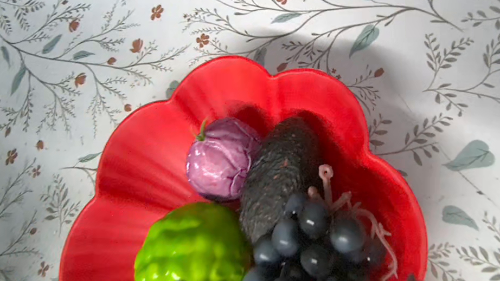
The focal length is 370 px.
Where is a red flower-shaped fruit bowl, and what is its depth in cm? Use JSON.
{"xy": [142, 182], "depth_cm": 29.8}
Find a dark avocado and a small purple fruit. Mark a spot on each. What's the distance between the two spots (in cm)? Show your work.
Dark avocado: pixel (283, 171), depth ≈ 23.3 cm
Small purple fruit: pixel (222, 153), depth ≈ 25.2 cm
Difference across the image ≈ 4.4 cm
Depth difference = 25.2 - 23.3 = 1.9 cm
Distance = √(difference across the image² + depth difference²) = √(4.4² + 1.9²) = 4.8 cm
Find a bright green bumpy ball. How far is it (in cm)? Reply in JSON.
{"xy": [197, 248], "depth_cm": 22.3}
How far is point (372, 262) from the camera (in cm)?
20.4
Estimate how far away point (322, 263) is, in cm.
18.9
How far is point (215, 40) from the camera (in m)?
0.354
